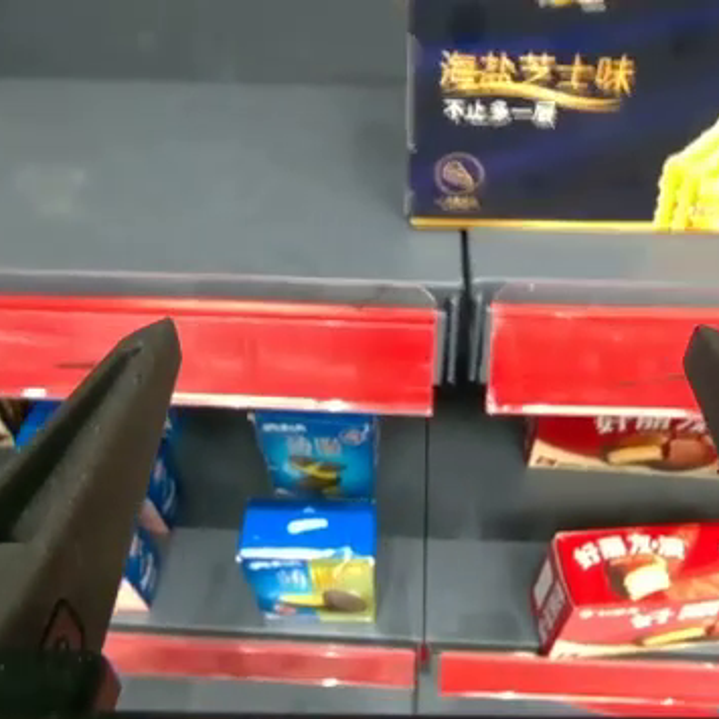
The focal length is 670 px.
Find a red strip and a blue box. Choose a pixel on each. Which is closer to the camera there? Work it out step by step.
Red strip: at (9, 345), depth ~ 24.3 cm
Blue box: at (304, 555), depth ~ 46.3 cm
Compare the depths: 24.3 < 46.3
Answer: red strip
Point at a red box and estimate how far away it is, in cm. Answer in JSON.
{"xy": [647, 588], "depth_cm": 46.1}
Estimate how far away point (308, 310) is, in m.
0.233
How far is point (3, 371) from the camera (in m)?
0.248
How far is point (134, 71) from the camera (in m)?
0.328
